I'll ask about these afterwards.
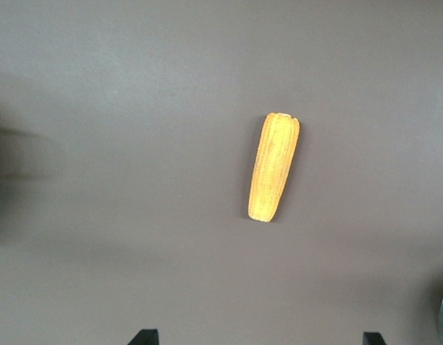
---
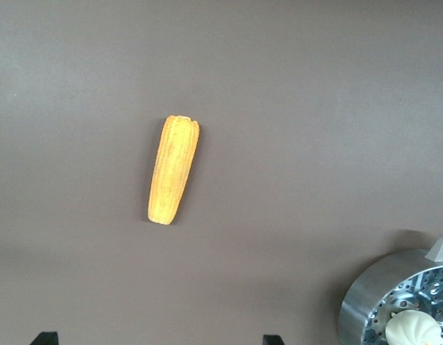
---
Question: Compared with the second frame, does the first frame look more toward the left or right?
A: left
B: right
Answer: A

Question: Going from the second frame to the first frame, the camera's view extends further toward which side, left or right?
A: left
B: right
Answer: A

